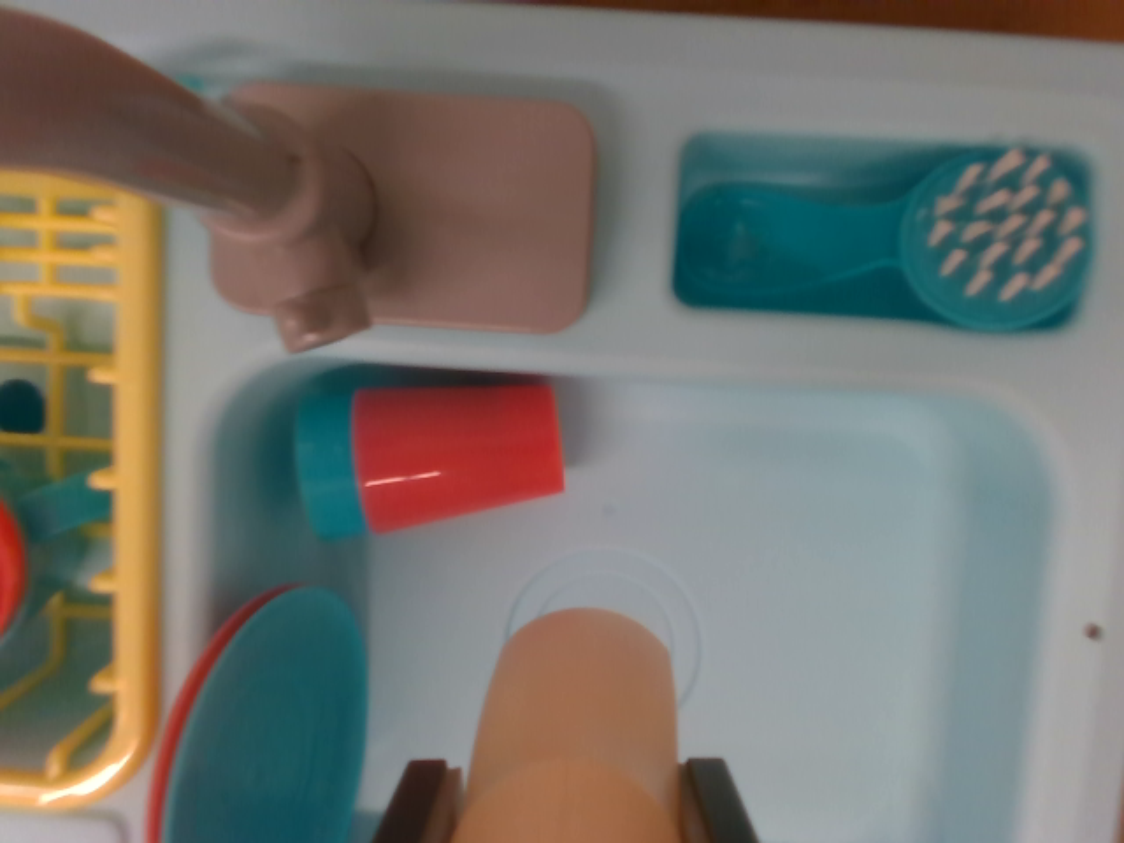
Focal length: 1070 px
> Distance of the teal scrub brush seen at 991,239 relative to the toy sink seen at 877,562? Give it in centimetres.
Close to 11.3 centimeters.
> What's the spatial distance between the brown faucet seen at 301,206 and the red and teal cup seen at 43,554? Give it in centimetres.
roughly 15.3 centimeters
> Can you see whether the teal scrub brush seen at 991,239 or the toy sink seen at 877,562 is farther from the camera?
The toy sink is further away.
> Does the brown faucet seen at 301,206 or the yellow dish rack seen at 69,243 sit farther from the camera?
The yellow dish rack is more distant.
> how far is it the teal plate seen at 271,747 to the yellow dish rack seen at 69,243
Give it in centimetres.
Roughly 14.6 centimeters.
